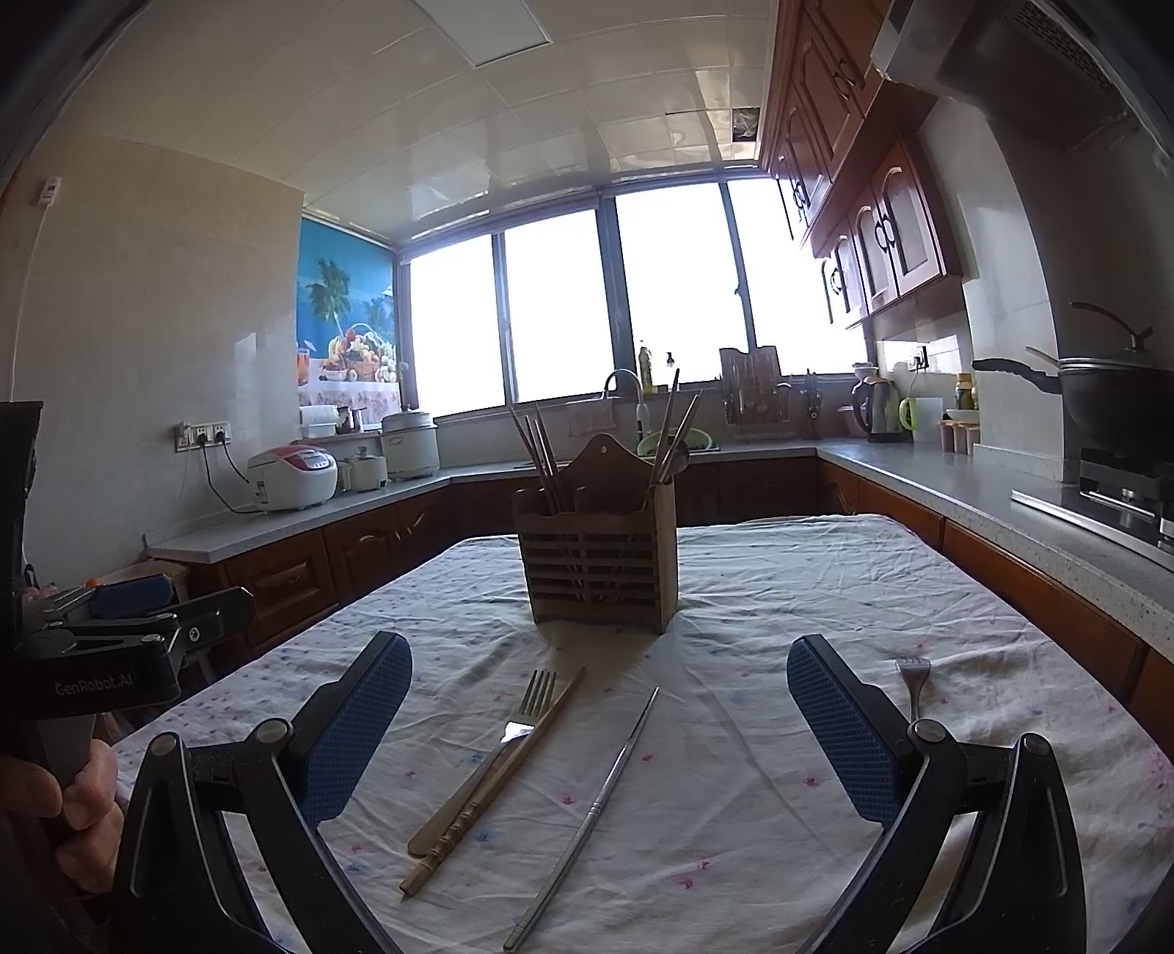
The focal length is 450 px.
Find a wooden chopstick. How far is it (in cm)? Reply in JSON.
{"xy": [499, 776], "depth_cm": 23.0}
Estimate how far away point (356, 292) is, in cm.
208.5
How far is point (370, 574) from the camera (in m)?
1.33
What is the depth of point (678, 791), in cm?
21.0
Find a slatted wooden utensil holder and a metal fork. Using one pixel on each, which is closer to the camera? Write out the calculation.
Slatted wooden utensil holder: pixel (601, 561), depth ~ 42.2 cm
Metal fork: pixel (540, 690), depth ~ 32.9 cm
Depths: 32.9 < 42.2
Closer to the camera: metal fork
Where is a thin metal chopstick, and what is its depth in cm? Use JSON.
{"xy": [564, 862], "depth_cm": 16.6}
